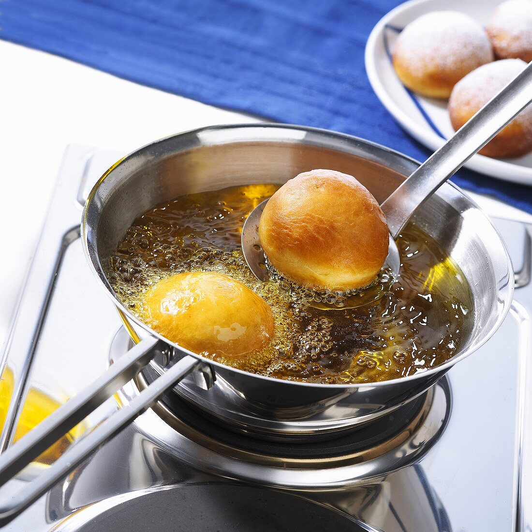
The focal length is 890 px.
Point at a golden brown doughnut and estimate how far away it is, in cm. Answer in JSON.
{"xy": [209, 314], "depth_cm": 46.2}
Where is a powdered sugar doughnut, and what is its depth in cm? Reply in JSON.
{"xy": [440, 52], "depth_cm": 76.3}
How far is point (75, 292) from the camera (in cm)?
55.4
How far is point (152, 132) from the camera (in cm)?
74.7
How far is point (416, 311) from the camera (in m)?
0.53
